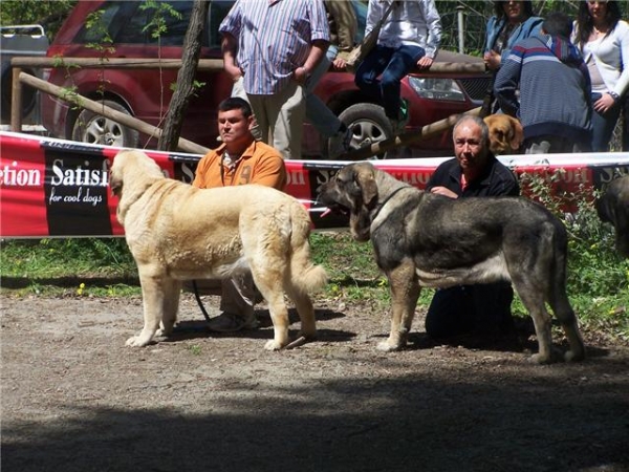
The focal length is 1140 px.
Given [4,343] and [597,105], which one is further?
[597,105]

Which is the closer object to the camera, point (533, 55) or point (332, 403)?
point (332, 403)

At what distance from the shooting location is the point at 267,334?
27.9 ft

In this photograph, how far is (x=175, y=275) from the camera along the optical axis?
26.4 ft

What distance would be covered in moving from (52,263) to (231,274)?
3272 mm

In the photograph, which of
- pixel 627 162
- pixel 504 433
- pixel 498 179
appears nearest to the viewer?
pixel 504 433

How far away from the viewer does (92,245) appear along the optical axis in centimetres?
1076

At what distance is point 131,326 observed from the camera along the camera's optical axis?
866 cm

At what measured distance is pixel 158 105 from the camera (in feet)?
45.0

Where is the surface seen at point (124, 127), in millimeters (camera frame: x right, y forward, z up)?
(-2285, 13672, 1303)

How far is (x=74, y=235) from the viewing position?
10234mm

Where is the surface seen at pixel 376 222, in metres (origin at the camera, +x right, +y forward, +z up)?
(0.42, 7.70, 0.09)

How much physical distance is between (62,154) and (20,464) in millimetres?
5251

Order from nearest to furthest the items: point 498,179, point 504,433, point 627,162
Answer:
1. point 504,433
2. point 498,179
3. point 627,162

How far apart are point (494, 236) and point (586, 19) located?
13.5 feet

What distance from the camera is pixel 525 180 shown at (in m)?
9.30

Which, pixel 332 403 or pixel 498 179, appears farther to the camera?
pixel 498 179

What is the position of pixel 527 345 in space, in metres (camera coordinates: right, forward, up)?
(1.48, 7.91, -0.76)

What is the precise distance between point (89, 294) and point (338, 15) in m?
4.07

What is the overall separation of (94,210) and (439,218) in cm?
392

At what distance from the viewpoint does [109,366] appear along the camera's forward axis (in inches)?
291

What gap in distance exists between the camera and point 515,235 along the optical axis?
710cm

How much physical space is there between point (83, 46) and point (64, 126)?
1008mm
